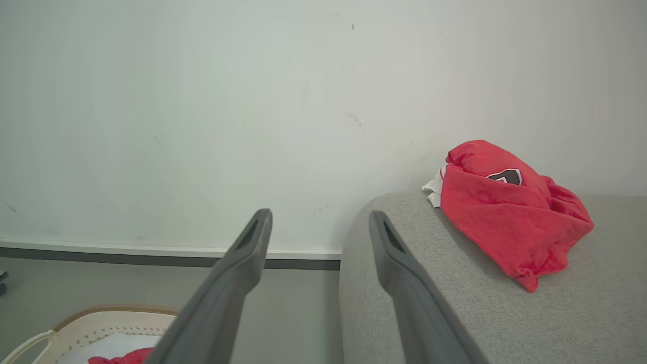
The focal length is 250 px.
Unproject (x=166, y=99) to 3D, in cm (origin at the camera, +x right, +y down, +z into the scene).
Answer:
(-31.4, -20.4, 48.5)

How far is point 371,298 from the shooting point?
0.301 metres

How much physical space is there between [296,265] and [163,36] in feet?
1.967

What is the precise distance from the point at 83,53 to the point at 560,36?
2.954ft

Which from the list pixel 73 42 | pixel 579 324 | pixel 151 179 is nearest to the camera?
pixel 579 324

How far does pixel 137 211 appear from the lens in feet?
2.030

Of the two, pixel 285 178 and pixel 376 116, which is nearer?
pixel 376 116

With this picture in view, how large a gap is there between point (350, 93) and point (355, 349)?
44.0 centimetres

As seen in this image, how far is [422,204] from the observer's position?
1.269 feet

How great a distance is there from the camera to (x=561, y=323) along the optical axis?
0.202 metres

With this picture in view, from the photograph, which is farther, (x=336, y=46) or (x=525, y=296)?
(x=336, y=46)

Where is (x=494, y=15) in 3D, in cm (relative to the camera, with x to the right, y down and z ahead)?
(30.5, -32.9, 41.3)

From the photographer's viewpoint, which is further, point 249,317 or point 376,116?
point 249,317

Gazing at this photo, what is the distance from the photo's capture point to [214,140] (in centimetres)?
52.9

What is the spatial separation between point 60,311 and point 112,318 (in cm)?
29.5

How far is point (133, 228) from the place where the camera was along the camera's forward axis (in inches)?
25.46

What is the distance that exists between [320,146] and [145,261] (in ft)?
1.992

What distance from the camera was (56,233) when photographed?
0.655 m

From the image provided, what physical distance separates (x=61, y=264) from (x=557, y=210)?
1136mm

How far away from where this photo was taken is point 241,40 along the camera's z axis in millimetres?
436

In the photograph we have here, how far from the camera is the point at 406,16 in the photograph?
418 mm

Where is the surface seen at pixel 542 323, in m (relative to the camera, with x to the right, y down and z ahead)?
(0.193, 0.108, 0.204)

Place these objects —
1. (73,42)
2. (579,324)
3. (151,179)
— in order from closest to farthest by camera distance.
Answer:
(579,324), (73,42), (151,179)
